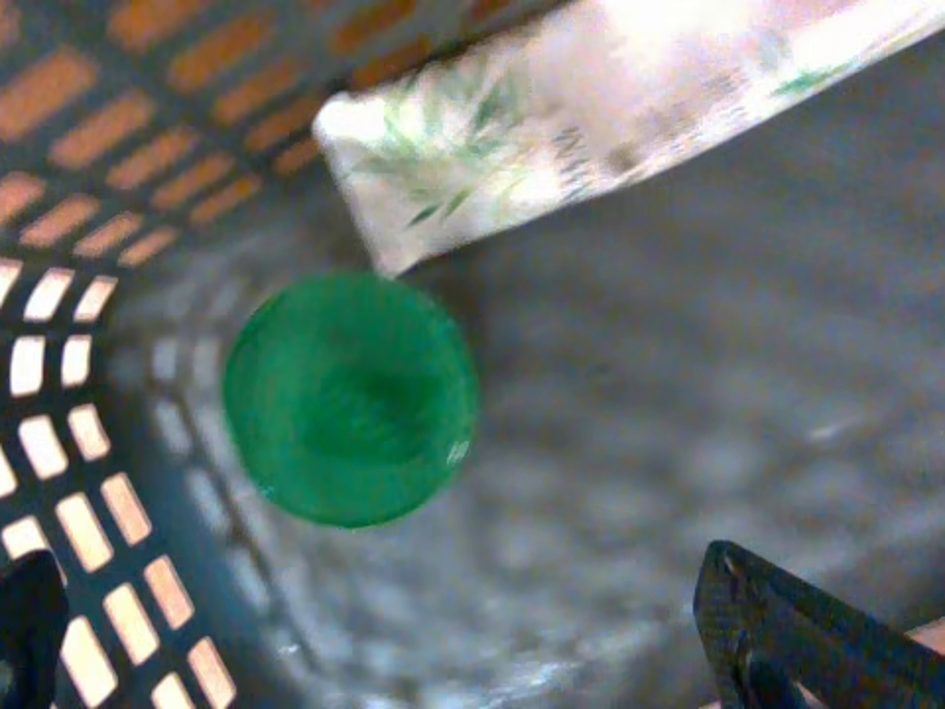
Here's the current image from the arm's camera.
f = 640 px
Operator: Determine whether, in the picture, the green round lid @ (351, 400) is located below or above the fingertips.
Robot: above
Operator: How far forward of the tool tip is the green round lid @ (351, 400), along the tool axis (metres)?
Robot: 0.069
